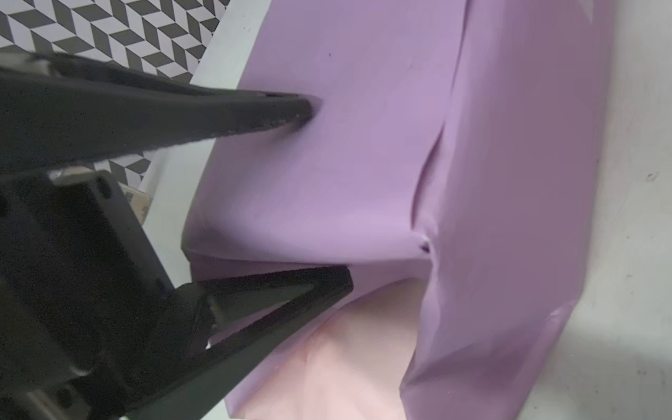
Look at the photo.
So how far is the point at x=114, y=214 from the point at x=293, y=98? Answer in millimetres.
around 79 millimetres

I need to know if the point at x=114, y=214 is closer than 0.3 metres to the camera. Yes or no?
yes

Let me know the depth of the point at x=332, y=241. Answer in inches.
around 3.6 inches

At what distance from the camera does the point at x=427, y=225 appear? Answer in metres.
around 0.069 metres

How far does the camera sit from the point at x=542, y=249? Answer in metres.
around 0.095 metres

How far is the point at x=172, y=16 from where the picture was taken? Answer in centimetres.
around 66.3 centimetres

